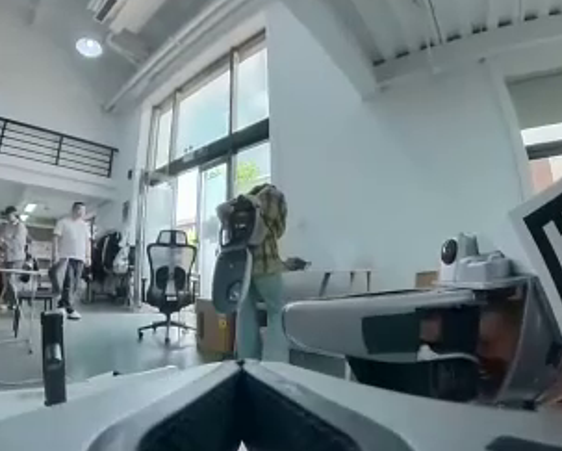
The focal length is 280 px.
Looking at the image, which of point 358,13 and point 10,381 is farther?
point 358,13

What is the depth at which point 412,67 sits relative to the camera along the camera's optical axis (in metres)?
2.224

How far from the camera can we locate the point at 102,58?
4.823 meters

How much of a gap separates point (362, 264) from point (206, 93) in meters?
3.900

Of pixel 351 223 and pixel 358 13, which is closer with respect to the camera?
pixel 358 13

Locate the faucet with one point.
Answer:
(54, 357)

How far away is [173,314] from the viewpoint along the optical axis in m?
3.270

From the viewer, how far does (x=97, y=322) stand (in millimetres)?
2924

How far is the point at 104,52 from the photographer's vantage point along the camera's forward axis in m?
4.687

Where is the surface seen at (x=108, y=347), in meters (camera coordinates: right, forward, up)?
(-1.450, 1.999, -1.073)

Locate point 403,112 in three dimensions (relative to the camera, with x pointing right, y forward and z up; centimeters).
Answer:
(109.8, 233.4, 98.7)

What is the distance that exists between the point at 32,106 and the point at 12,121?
0.550m

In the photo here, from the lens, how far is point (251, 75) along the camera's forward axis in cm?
395.6

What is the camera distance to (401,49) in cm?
221.0

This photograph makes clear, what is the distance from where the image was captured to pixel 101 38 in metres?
4.383

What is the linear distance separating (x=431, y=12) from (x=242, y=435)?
2.661 metres

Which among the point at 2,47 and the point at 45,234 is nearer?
the point at 2,47

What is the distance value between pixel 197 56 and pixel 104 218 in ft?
13.290
